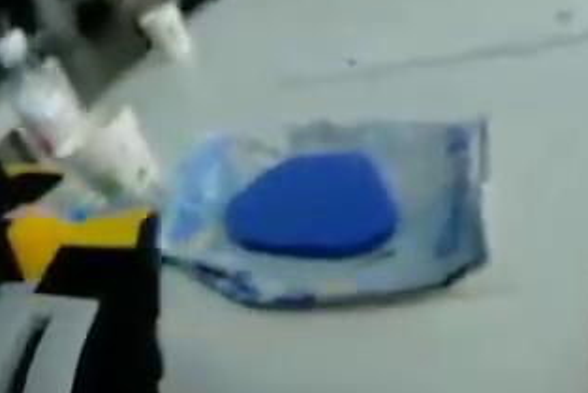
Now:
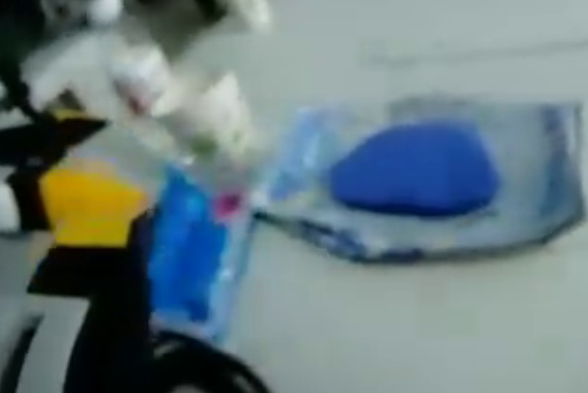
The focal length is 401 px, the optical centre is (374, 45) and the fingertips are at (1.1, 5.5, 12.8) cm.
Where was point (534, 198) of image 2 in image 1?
[433, 235]
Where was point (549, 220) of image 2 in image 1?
[448, 262]
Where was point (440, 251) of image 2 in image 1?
[335, 296]
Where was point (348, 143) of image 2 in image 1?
[247, 175]
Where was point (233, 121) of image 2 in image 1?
[134, 157]
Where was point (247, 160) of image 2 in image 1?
[151, 198]
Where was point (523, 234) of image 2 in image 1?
[421, 277]
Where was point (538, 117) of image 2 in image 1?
[441, 139]
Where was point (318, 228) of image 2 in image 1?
[213, 271]
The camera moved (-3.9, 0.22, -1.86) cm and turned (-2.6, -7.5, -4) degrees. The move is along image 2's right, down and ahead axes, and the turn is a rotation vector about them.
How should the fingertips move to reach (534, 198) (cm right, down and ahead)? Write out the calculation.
In image 1: (433, 235)
Lens distortion: too large to triangulate
Estimated depth ≈ 18.9 cm
Right of the camera ≈ 8.5 cm
Down from the camera ≈ 8.1 cm
Offset = (right, down, depth) - fingertips = (8.5, 8.1, 18.9) - (1.1, 5.5, 12.8) = (7.4, 2.6, 6.1) cm
Would the fingertips close on that exact spot? no
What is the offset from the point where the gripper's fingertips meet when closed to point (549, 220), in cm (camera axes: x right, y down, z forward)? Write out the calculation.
In image 1: (448, 262)
Lens distortion: too large to triangulate
Estimated depth ≈ 16.9 cm
Right of the camera ≈ 8.6 cm
Down from the camera ≈ 8.6 cm
Offset = (right, down, depth) - fingertips = (8.6, 8.6, 16.9) - (1.1, 5.5, 12.8) = (7.5, 3.1, 4.1) cm
Would the fingertips close on that exact spot? no
